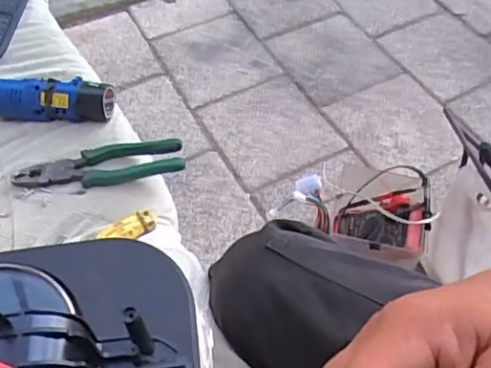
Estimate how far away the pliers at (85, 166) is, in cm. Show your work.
Edges: (12, 185), (182, 147)
Real size parallel to the image plane ≈ 20.8 cm
Size in pixels = sqrt((182 - 12)^2 + (185 - 147)^2) = 174 px
Focal length ≈ 570 px
Distance from the camera = focal length * real size / size in pixels = 570 * 20.8 / 174 = 68.1 cm
